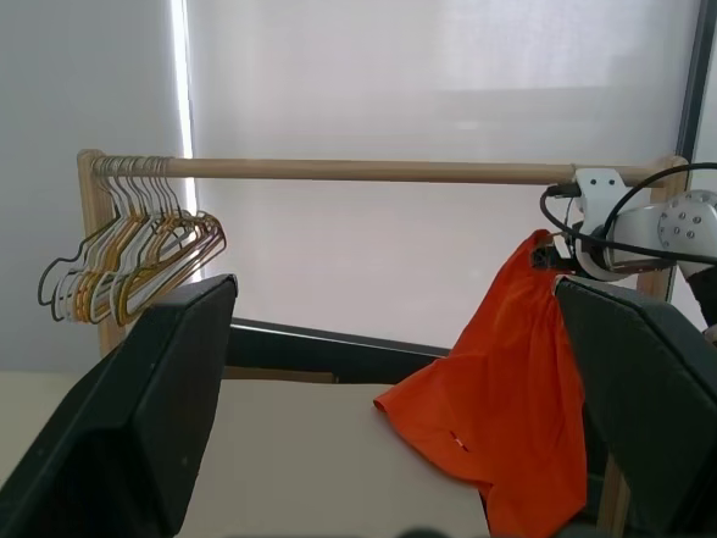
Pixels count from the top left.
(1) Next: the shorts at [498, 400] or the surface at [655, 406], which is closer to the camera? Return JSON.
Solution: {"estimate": "surface at [655, 406]"}
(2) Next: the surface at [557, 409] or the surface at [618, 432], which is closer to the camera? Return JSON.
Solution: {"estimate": "surface at [618, 432]"}
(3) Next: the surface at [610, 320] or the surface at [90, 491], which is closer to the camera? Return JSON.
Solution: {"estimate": "surface at [90, 491]"}
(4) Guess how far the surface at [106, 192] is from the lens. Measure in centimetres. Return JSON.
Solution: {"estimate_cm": 70.6}
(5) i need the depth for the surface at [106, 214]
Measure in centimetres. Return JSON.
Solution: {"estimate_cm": 71.6}
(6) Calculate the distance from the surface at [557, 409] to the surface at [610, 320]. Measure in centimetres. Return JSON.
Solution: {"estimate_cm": 53.1}
